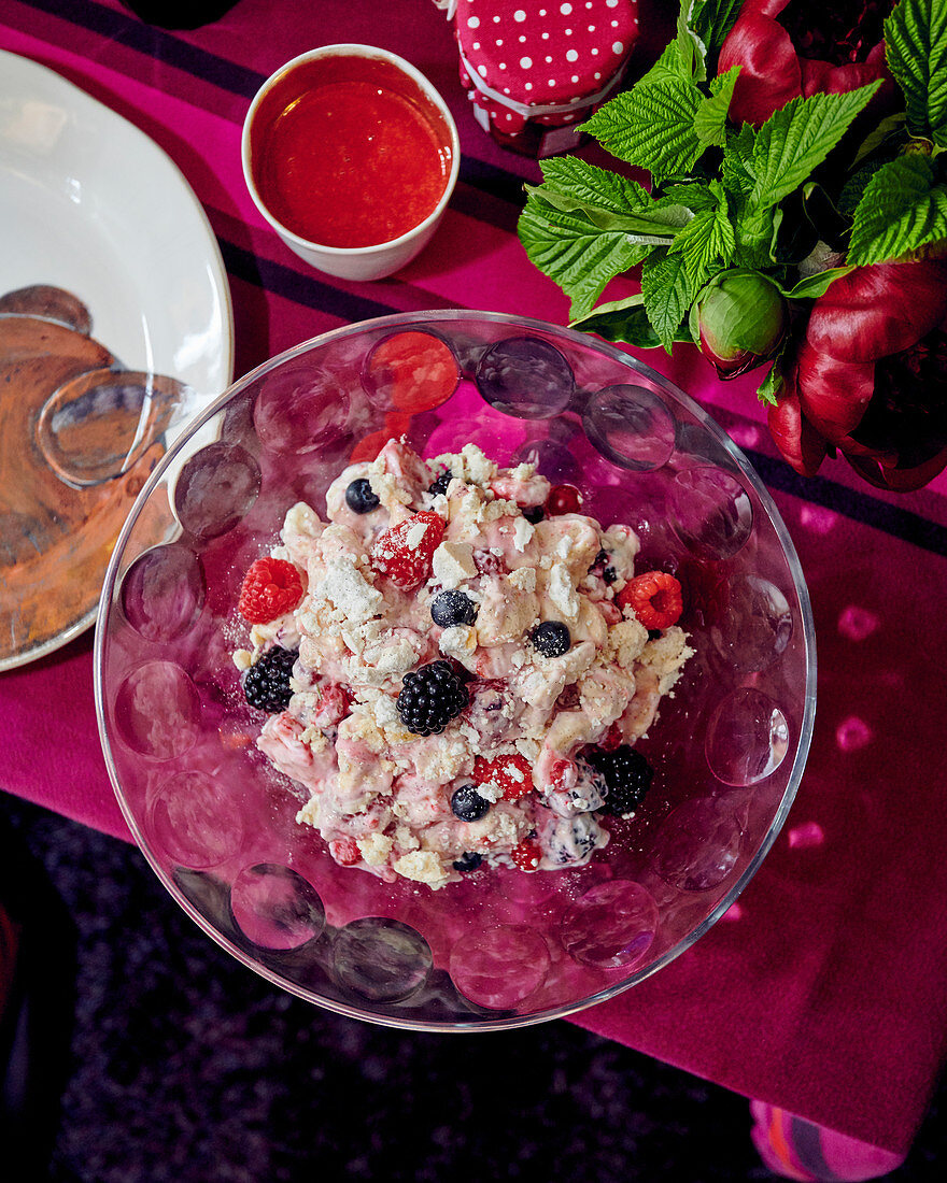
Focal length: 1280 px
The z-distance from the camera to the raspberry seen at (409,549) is 45 cm.
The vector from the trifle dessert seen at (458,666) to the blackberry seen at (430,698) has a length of 3 cm.
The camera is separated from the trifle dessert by 46 cm.
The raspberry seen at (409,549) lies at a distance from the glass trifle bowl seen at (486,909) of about 15 cm.
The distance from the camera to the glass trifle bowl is 49 cm.
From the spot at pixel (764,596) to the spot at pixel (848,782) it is 10 cm.
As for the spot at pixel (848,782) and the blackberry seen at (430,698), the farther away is the spot at pixel (848,782).
